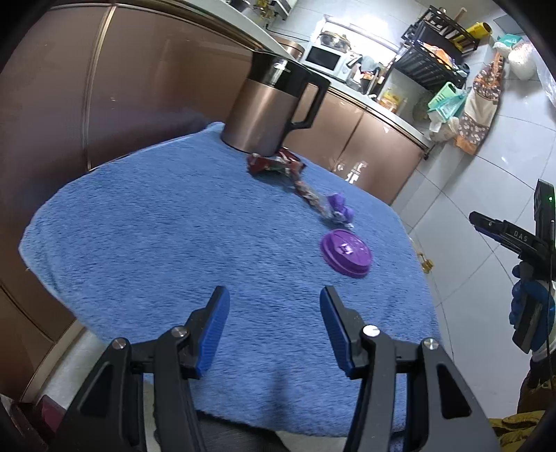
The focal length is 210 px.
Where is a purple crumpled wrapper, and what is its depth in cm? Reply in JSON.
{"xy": [339, 207], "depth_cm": 33.3}
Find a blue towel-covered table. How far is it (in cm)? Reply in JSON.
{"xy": [156, 226], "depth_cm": 20.9}
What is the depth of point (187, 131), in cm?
50.0
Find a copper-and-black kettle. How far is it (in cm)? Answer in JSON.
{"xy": [269, 113], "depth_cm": 41.8}
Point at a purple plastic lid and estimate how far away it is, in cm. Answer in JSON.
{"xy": [346, 253], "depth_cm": 27.7}
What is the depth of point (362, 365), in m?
0.063
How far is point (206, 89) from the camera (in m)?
0.453
